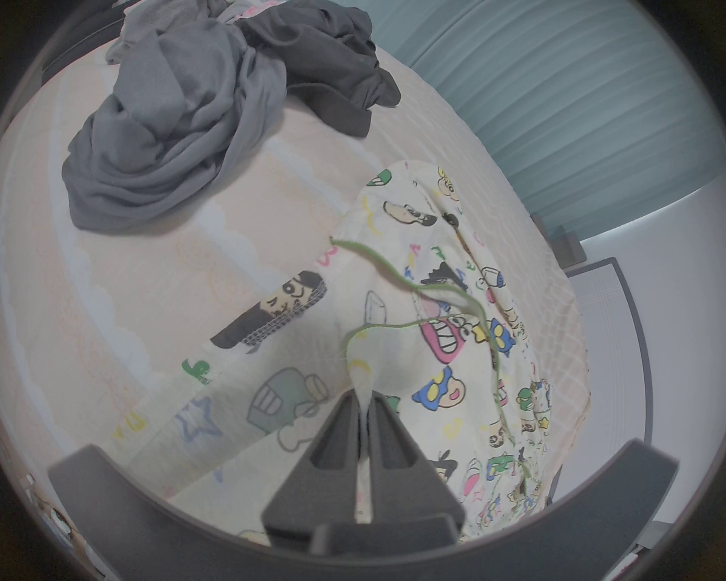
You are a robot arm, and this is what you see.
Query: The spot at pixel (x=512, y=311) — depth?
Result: around 215 millimetres
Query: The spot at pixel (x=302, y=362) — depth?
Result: around 92 millimetres
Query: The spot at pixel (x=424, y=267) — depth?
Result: around 149 millimetres
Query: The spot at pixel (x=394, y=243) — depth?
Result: around 137 millimetres
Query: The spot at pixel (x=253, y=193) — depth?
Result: around 105 millimetres
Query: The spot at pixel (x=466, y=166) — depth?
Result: around 368 millimetres
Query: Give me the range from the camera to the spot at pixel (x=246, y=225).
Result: around 98 millimetres
